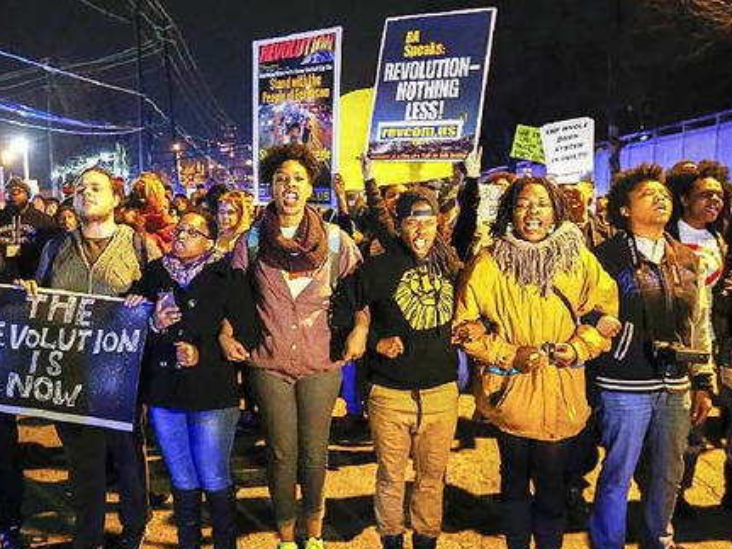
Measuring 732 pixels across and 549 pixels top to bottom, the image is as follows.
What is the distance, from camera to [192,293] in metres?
3.50

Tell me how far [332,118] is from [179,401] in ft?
13.0

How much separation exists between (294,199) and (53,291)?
4.69 feet

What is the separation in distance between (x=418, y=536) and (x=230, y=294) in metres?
1.67

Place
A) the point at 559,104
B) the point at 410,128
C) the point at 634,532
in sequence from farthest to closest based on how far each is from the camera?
the point at 559,104, the point at 410,128, the point at 634,532

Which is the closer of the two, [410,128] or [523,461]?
[523,461]

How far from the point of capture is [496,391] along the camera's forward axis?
11.2 feet

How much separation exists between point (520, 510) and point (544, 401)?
616 mm

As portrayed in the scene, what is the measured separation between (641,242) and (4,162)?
64.9m

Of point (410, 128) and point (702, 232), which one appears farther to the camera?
point (410, 128)

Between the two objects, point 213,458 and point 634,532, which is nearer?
point 213,458

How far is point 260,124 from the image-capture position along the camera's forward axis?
7.03m

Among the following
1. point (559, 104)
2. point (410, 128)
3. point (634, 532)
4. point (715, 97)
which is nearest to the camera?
point (634, 532)

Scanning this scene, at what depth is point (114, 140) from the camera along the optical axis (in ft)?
209

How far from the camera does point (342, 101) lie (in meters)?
8.15

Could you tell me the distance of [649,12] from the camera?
83.1ft

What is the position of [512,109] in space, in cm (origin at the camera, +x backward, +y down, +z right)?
(-3311, -789, 697)

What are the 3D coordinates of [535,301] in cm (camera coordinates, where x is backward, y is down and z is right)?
(-342, 14, 85)

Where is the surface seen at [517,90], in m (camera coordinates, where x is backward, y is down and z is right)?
(-32.58, -8.64, 7.09)

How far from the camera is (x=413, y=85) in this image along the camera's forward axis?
661 cm

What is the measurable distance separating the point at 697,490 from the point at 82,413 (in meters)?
4.28

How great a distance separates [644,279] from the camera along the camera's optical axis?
3.66m

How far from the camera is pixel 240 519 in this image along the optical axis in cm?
451
